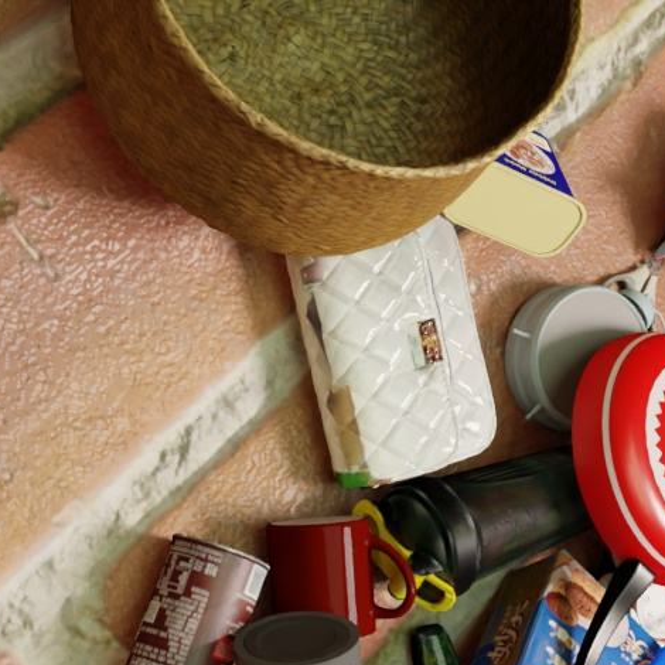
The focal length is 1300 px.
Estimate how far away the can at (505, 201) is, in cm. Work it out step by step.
Edges: (455, 224), (545, 135)
Actual size across the view: about 9.7 cm
Size in pixels = sqrt((545 - 455)^2 + (224 - 135)^2) = 127 px
Distance = focal length * actual size / size in pixels = 1300 * 9.7 / 127 = 99.3 cm
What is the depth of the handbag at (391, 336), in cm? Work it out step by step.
Edges: (368, 249), (422, 475)
Actual size across the view: about 17.2 cm
Size in pixels = sqrt((422 - 368)^2 + (475 - 249)^2) = 232 px
Distance = focal length * actual size / size in pixels = 1300 * 17.2 / 232 = 96.4 cm
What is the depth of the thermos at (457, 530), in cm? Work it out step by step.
Edges: (400, 553), (572, 456)
Actual size across the view: about 15.3 cm
Size in pixels = sqrt((572 - 400)^2 + (553 - 456)^2) = 197 px
Distance = focal length * actual size / size in pixels = 1300 * 15.3 / 197 = 101.0 cm
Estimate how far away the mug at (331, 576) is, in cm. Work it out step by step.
Edges: (269, 576), (414, 576)
Actual size across the view: about 10.4 cm
Size in pixels = 414 - 269 = 145 px
Distance = focal length * actual size / size in pixels = 1300 * 10.4 / 145 = 93.2 cm
